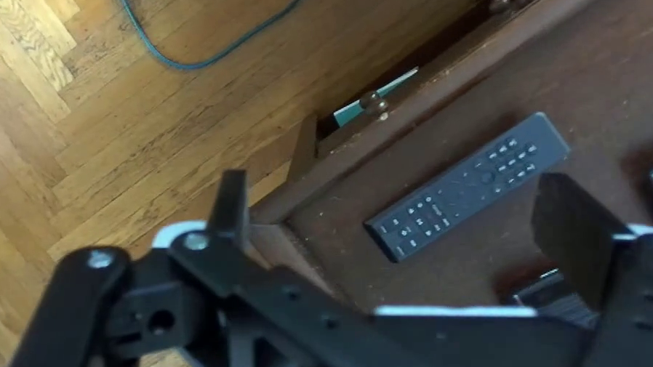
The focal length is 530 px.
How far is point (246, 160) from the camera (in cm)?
116.6
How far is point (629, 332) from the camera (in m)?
0.082
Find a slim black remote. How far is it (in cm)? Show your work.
Location: (467, 187)
Endpoints: (379, 245), (557, 131)
Size in pixels = √((557 - 379)² + (245 - 131)²) = 211 px
True size ≈ 17.6 cm
Distance from the camera = focal length × true size / size in pixels = 530 × 17.6 / 211 = 44.2 cm
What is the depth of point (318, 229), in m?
0.491
